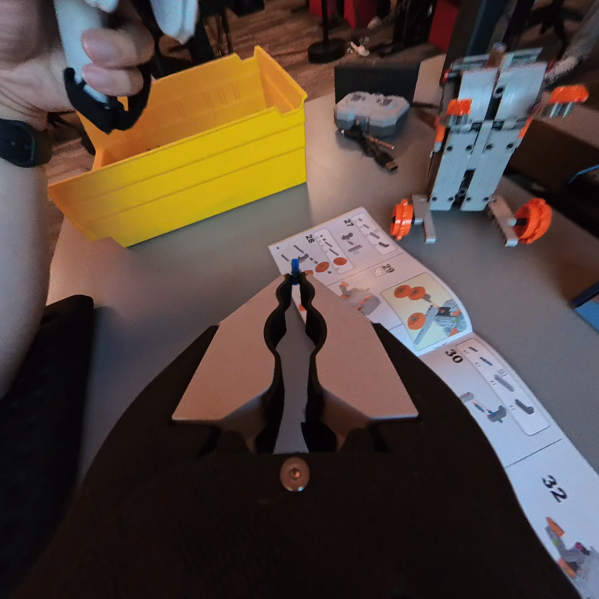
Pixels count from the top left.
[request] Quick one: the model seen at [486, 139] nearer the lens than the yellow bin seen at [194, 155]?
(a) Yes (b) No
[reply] a
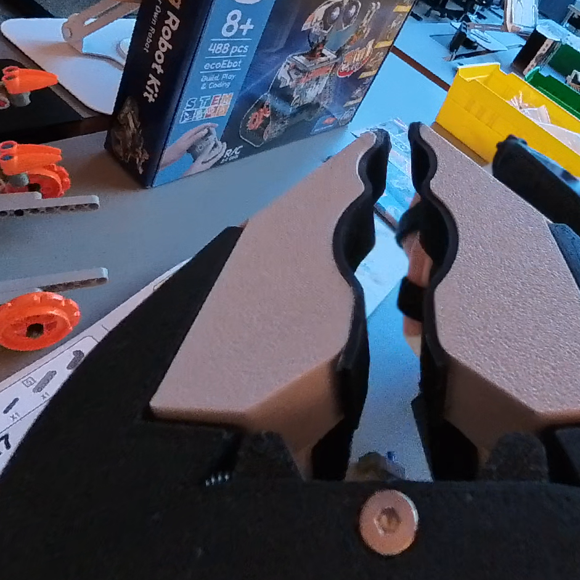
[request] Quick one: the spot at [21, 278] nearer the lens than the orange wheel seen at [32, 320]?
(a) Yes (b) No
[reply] b
